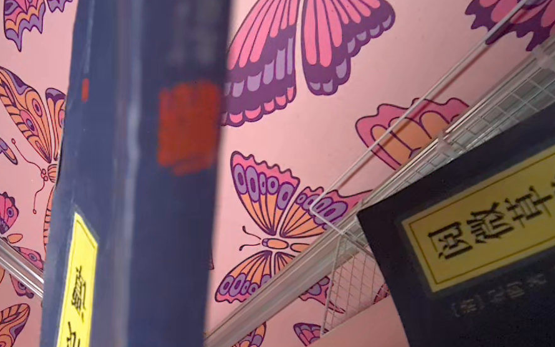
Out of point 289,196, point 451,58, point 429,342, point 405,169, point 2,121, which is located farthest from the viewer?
point 2,121

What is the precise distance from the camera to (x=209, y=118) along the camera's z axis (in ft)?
0.158

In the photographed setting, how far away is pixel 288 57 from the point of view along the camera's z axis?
47.4 cm

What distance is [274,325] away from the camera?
66.5 centimetres

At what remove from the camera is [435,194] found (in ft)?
0.618

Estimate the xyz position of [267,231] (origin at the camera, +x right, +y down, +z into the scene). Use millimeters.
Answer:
(-17, 73, 588)

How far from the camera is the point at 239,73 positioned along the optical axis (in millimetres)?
491

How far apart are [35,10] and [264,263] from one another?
0.445 m

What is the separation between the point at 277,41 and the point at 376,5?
92 millimetres

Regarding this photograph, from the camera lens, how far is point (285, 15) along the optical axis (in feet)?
1.494

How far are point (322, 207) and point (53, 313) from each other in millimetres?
428

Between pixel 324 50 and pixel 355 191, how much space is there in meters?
0.153

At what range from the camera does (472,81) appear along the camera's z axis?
0.455 metres

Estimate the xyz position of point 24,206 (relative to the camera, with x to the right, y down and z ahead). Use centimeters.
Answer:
(-45.7, 5.3, 67.7)

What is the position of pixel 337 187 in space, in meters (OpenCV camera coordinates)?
(0.061, 0.017, 0.533)

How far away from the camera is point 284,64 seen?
0.479 meters

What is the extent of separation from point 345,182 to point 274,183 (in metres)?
0.081

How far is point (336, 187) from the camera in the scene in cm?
53.3

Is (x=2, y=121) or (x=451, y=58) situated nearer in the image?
(x=451, y=58)

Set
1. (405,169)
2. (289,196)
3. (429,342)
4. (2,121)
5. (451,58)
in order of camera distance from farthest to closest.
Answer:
(2,121), (289,196), (405,169), (451,58), (429,342)

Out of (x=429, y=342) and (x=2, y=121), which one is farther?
(x=2, y=121)

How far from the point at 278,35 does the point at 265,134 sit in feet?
0.348

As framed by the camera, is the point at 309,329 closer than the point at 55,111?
No
